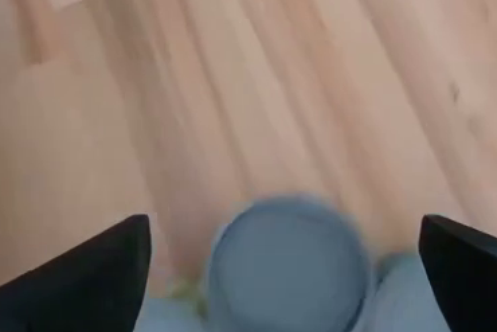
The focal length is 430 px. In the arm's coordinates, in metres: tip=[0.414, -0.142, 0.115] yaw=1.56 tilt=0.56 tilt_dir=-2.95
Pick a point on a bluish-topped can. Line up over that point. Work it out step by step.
Bluish-topped can: pixel (286, 273)
Going straight down, the gripper lands at: (296, 233)
Offset right in the image ≈ -0.005 m
Offset up in the image ≈ -0.015 m
Image right, in the arm's axes = (cos(yaw), sin(yaw)) = (cos(1.56), sin(1.56)) = (0.011, 1.000)
Image up, in the arm's axes = (-sin(yaw), cos(yaw)) = (-1.000, 0.011)
Move = offset right × image right + offset up × image up = -0.005 × (0.011, 1.000) + (-0.015) × (-1.000, 0.011) = (0.015, -0.005) m
New position = tip + move = (0.414, -0.142) + (0.015, -0.005) = (0.429, -0.147) m
Length of the move = √(0.015² + (-0.005)²) = 0.016 m
Lined up already (within 0.02 m)? 0.016 < 0.02, so yes
